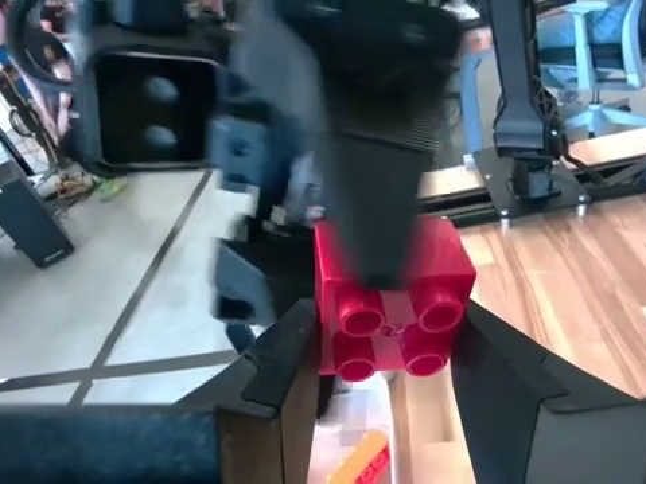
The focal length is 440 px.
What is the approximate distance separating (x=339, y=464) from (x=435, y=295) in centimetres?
39.1

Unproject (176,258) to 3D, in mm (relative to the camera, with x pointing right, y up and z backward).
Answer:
(-891, -104, -2712)

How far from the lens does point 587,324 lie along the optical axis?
1.516ft

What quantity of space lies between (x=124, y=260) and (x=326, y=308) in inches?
121.37

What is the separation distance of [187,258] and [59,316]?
770 mm

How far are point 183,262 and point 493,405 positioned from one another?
106.77 inches

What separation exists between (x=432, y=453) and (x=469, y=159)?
542mm

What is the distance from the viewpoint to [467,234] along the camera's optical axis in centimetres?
64.5

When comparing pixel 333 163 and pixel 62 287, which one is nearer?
pixel 333 163

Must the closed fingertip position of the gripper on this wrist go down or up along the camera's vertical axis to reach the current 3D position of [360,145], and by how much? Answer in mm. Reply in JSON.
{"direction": "up", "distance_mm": 41}

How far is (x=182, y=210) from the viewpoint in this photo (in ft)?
10.752

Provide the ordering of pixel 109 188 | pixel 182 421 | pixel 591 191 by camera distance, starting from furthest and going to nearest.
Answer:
pixel 109 188
pixel 591 191
pixel 182 421

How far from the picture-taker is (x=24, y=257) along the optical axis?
3.360 metres

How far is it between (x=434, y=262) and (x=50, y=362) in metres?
2.611

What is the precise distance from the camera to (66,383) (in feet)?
6.712

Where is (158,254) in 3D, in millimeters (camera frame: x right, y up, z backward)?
(-1042, -82, -2813)

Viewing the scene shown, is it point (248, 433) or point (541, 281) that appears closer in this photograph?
point (248, 433)

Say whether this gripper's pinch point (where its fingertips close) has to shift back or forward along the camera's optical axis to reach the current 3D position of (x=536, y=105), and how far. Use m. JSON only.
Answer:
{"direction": "forward", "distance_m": 0.398}

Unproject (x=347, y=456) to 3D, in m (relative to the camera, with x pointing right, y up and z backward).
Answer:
(0.025, -0.213, -0.428)

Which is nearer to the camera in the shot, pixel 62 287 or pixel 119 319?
pixel 119 319

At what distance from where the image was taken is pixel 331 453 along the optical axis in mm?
434

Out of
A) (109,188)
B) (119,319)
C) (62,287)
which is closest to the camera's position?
(119,319)

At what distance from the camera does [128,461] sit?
0.036m

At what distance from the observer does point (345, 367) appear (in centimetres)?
10.2

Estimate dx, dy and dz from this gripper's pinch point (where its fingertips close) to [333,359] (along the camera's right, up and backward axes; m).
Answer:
(-0.013, -0.007, 0.008)

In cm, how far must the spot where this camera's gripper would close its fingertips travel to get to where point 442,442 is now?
36.2

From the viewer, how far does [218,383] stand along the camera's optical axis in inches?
2.53
